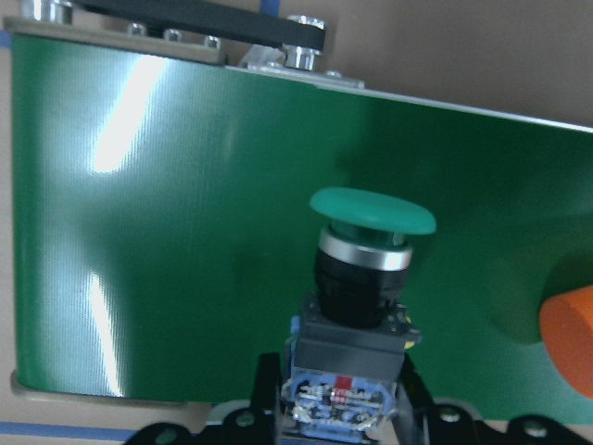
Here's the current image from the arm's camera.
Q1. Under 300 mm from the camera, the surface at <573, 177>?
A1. yes

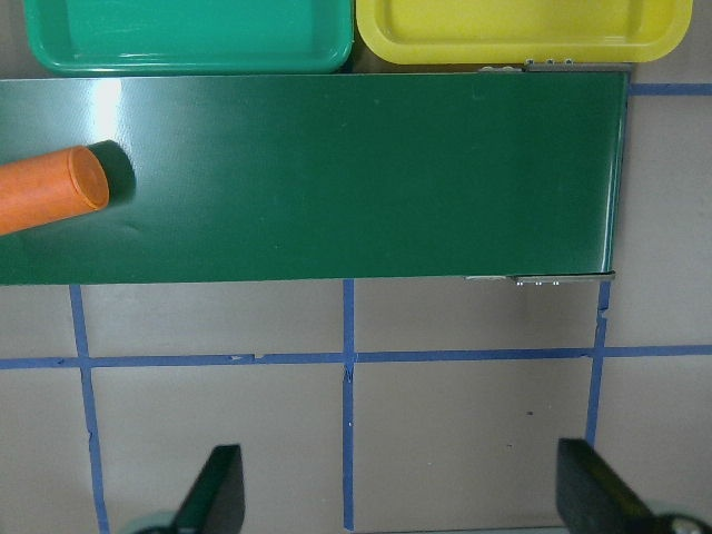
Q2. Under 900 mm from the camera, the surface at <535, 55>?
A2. yes

